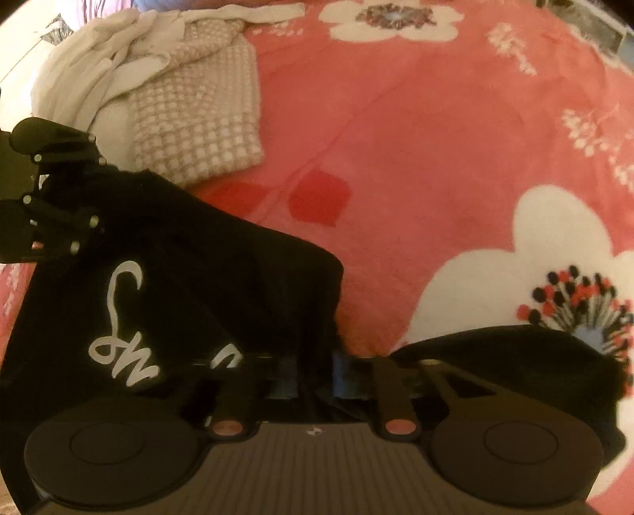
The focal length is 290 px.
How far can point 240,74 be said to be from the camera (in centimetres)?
24.4

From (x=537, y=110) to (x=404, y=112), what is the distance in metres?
0.14

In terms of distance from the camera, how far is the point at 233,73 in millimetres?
242

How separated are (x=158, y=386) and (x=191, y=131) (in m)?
0.21

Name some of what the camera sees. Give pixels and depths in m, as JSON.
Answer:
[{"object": "knit", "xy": [198, 119], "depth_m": 0.210}]

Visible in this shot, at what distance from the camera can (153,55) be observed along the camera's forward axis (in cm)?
20.4

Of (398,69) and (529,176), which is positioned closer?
(529,176)

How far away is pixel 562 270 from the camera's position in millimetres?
140

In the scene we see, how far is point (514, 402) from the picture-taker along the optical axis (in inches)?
2.26

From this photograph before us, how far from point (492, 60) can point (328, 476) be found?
0.38m

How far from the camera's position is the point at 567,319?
0.13 meters

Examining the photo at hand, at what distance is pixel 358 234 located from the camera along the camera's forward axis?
0.569 ft

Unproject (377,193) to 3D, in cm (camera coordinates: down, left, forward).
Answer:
(-5.0, -3.8, 18.0)

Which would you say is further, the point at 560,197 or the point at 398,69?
the point at 398,69

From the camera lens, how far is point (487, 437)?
1.90 inches

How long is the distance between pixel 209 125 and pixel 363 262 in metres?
0.17

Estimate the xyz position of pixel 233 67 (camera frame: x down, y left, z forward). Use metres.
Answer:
(-0.214, 0.088, 0.246)

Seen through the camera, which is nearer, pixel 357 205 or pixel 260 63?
pixel 357 205
